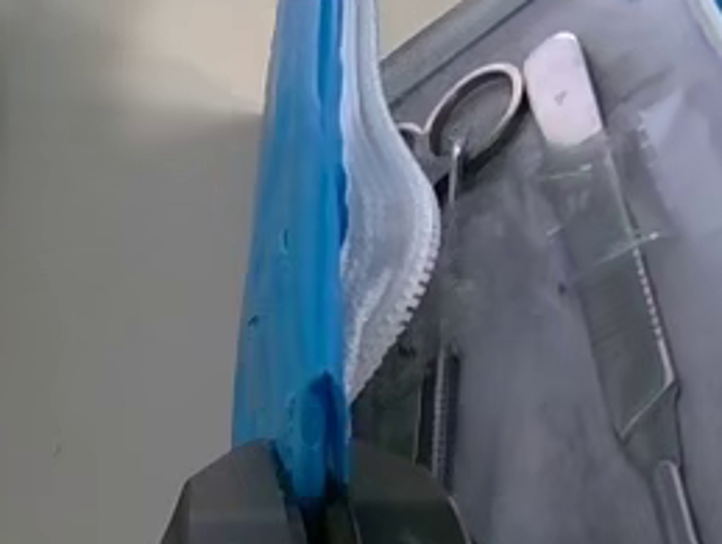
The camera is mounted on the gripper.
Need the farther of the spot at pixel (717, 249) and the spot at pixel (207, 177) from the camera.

The spot at pixel (207, 177).

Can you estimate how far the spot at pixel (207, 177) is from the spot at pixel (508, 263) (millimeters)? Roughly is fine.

About 77 millimeters, straight-line.

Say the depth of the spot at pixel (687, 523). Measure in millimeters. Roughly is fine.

Looks like 129 millimeters.

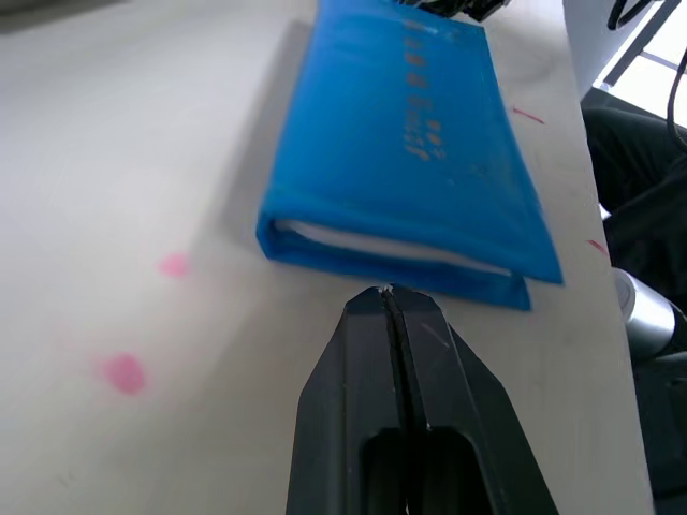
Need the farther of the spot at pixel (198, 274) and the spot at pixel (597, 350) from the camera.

The spot at pixel (597, 350).

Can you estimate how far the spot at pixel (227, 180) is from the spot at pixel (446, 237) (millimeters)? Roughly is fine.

About 73 millimeters, straight-line.

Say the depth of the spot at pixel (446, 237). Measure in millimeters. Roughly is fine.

Looks like 108 millimeters.

